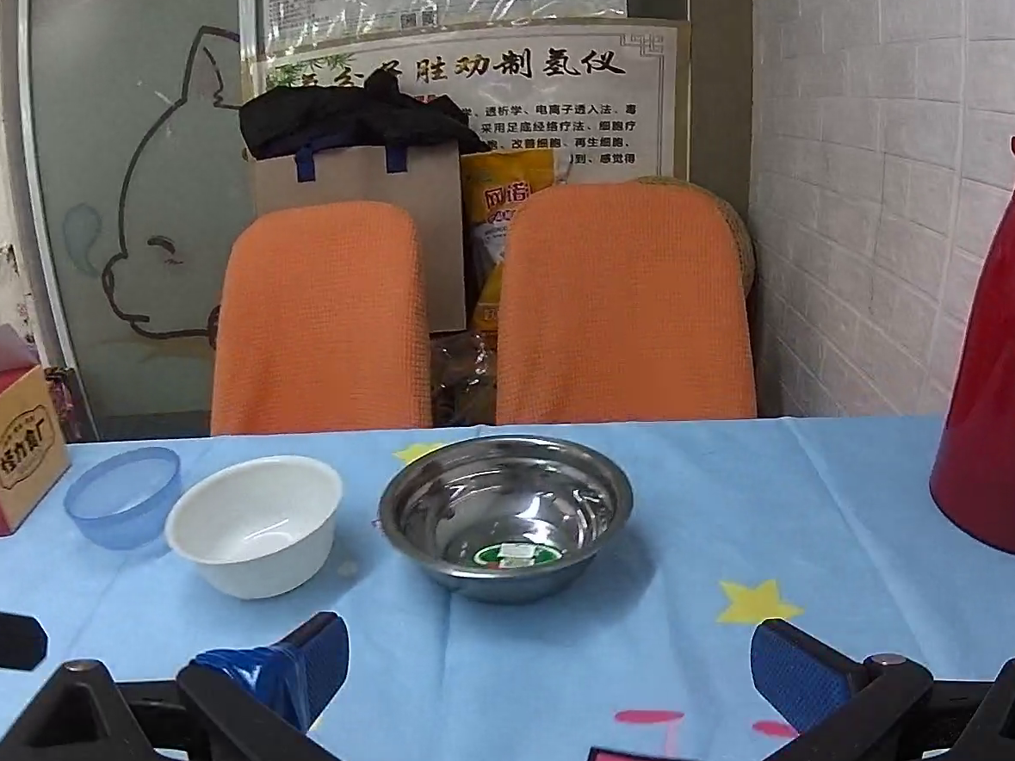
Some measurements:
1. Is the white bowl at (257,528) closer to the image's left edge than to its right edge? Return JSON.
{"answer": "yes"}
2. If the image were rotated by two quarter turns, would the blue bowl at (114,489) sit on the right or left? Return JSON.
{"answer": "right"}
3. Does the right side of the frame lie nearer to the white bowl at (257,528) than the left side does? Return JSON.
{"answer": "no"}
